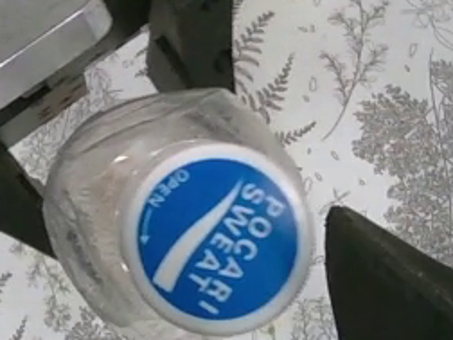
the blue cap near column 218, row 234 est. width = 1.1 in.
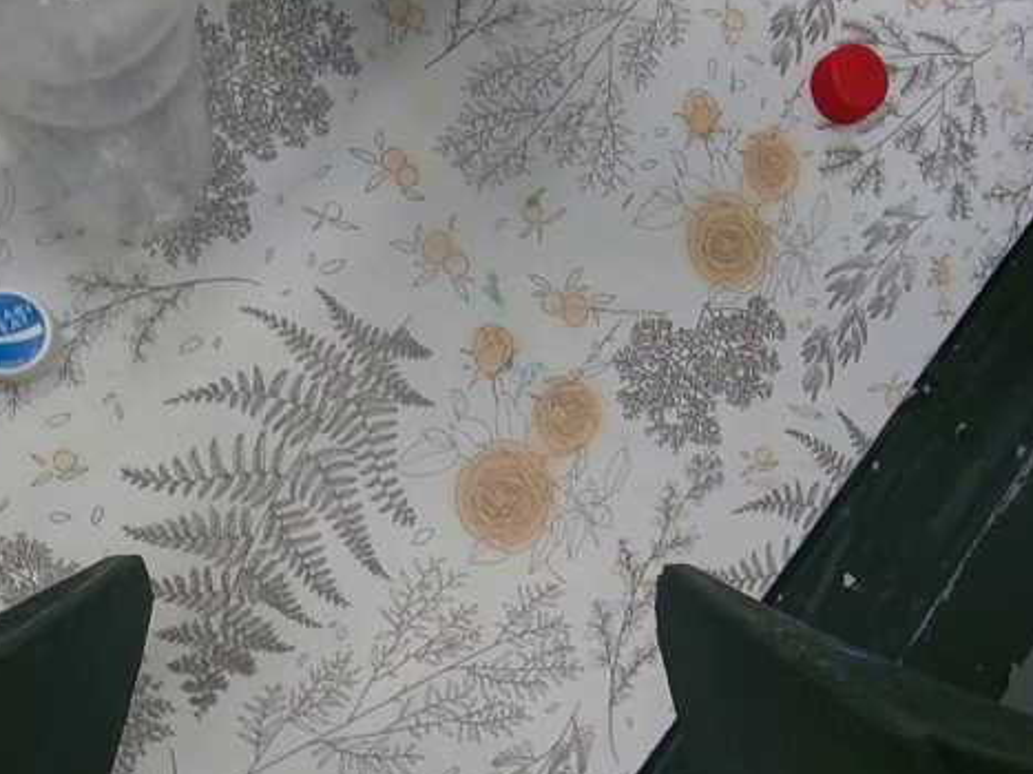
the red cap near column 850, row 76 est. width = 1.3 in.
